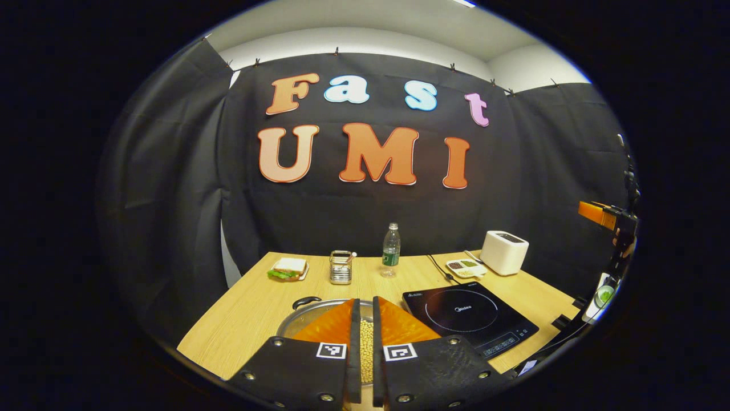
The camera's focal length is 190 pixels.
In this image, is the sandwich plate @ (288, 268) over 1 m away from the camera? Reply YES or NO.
NO
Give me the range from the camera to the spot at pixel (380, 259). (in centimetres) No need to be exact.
83 cm
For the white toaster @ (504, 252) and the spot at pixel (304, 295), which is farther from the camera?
the white toaster @ (504, 252)
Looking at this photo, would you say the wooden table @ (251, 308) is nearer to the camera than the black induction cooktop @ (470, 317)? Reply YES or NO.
NO
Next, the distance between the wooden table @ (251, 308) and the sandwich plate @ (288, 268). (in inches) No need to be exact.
9 in
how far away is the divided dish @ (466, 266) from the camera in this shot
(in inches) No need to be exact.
26 in
